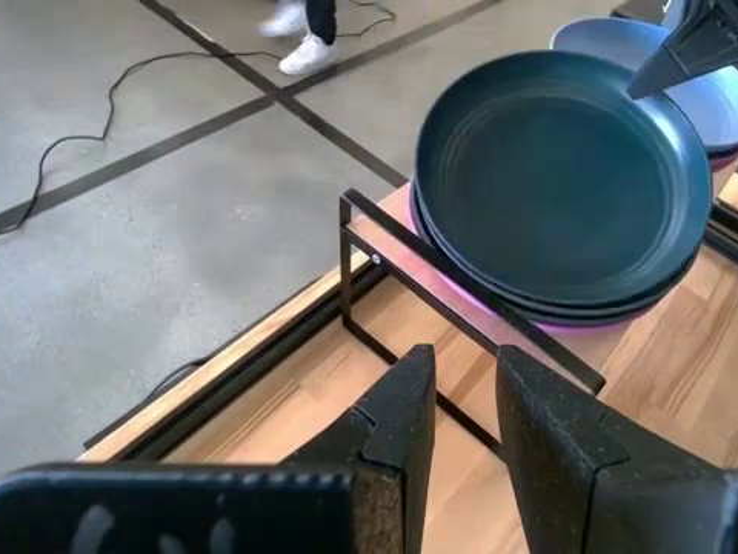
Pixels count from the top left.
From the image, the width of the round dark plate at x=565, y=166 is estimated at 20.2 cm.
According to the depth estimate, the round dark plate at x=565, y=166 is 36.9 cm from the camera.
